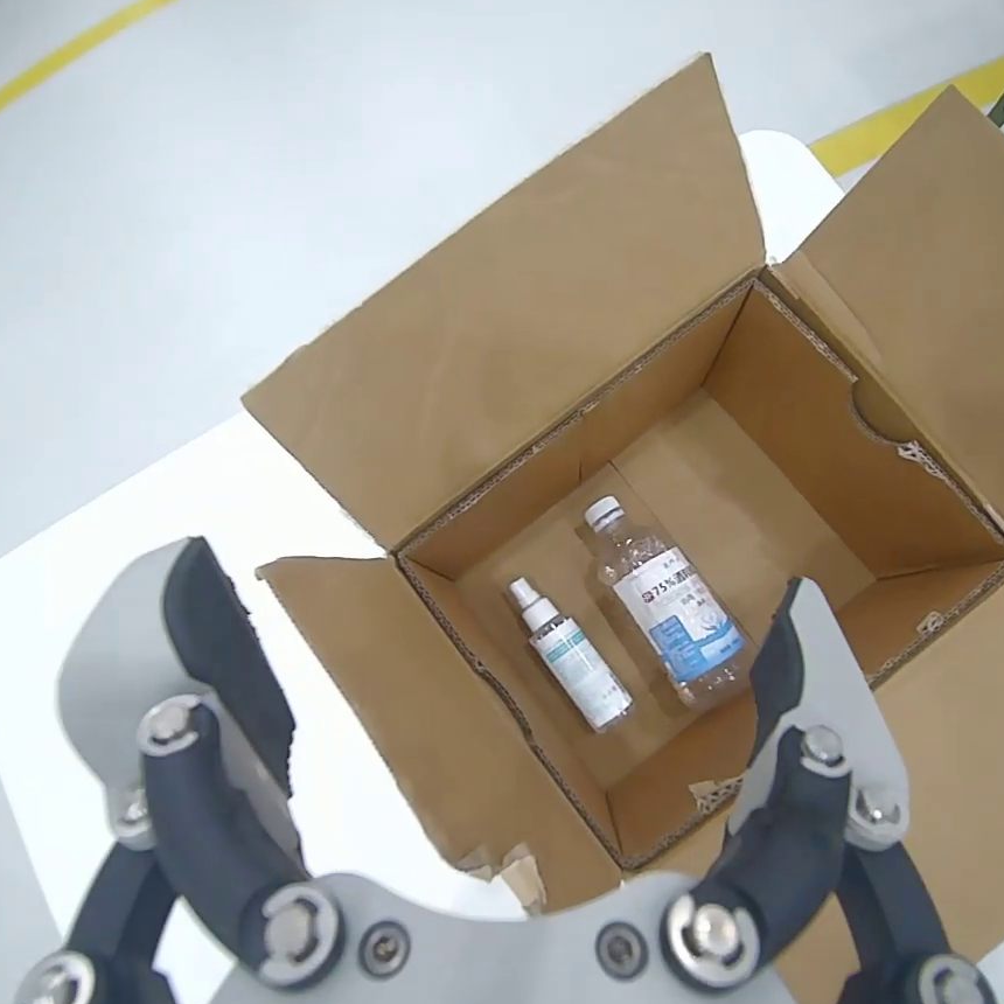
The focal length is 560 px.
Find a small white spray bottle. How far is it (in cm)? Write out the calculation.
Position in the image: (573, 657)
Edge pixels: (513, 580), (617, 720)
Size in the image = sqrt((617 - 513)^2 + (720 - 580)^2) = 174 px
True size ≈ 13.7 cm
Depth = focal length * true size / size in the image = 560 * 13.7 / 174 = 44.1 cm
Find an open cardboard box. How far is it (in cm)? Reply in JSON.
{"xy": [963, 354], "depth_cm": 30.0}
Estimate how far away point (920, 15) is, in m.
1.220
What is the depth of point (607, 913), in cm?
6.1
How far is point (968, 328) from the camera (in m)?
0.295
